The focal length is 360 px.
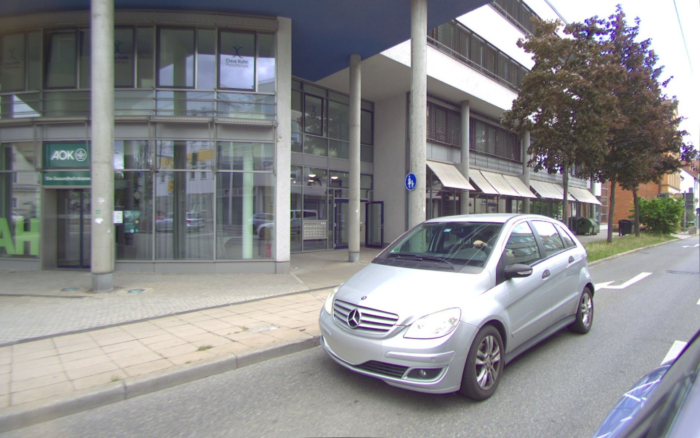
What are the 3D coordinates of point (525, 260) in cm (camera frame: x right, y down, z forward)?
(213, 51, 428)

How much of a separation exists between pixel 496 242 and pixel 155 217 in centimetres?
901

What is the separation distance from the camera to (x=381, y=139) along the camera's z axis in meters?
17.8

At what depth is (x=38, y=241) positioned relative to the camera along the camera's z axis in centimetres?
1024

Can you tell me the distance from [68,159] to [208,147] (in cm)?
376

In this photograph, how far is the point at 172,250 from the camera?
1047 centimetres

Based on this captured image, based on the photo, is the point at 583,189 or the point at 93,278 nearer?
the point at 93,278

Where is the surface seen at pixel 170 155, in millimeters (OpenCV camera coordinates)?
(-5128, -1674, 10596)

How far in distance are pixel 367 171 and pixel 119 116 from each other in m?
10.8

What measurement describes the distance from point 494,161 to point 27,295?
68.1ft

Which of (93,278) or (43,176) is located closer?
(93,278)

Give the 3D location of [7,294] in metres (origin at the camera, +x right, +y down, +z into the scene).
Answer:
(-6.77, 1.53, 7.25)

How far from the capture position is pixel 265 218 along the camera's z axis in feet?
38.2

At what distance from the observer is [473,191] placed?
19.3 meters

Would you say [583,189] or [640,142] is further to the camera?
[583,189]

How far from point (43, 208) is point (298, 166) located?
28.7 feet

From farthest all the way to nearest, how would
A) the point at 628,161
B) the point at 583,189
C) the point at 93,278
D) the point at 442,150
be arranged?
1. the point at 583,189
2. the point at 628,161
3. the point at 442,150
4. the point at 93,278

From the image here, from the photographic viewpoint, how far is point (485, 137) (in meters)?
19.8

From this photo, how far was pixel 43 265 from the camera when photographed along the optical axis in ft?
33.3

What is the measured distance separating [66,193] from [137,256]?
4437mm

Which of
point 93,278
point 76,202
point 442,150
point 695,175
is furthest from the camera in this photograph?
point 695,175

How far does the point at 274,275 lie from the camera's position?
9.87 m

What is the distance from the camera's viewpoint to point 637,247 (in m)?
17.8
